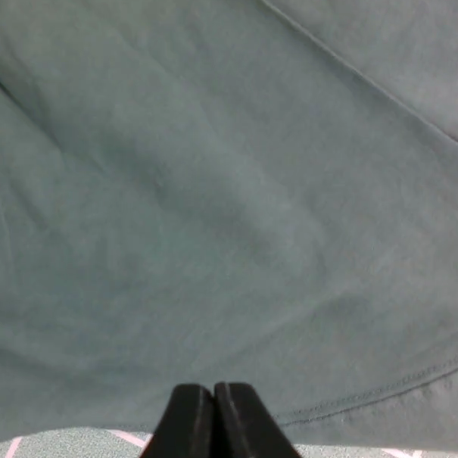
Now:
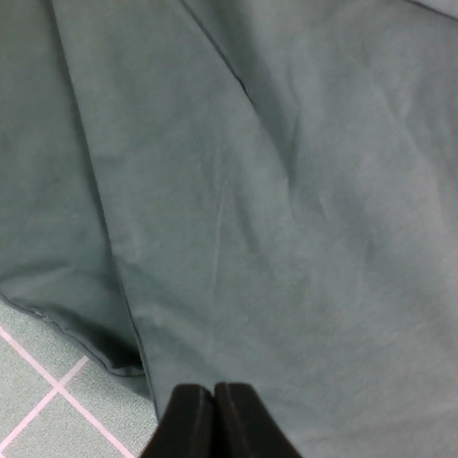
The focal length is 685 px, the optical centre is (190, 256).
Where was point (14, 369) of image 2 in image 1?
out of view
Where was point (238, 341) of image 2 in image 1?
[52, 324]
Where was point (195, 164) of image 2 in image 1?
out of view
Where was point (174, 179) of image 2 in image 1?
out of view
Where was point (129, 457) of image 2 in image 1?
out of view
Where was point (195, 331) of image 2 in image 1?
[5, 328]
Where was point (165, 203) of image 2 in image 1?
out of view
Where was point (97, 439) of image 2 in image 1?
out of view
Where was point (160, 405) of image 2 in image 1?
out of view
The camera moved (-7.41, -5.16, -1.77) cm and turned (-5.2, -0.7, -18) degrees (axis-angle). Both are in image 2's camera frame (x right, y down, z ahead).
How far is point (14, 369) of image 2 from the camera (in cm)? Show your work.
In image 1: out of view, so can't triangulate
Depth by eye ≈ 30.6 cm
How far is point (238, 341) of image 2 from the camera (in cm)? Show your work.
In image 1: (52, 324)
Lens distortion: small
Without the rotation = (52, 324) rotated by (5.2, 0.7, 18) degrees = (56, 218)
Parallax in x = 56 - 238 = -182 px
Pixels from centre = 56 - 190 = -134 px
Depth = (focal length × move right - pixels from centre × move ahead) / parallax = (685 × (-7.41) - (-134) × (-1.77)) / (-182) = (-5075.85 - 237.18) / (-182) = -5313.03 / (-182) = 29.2 cm
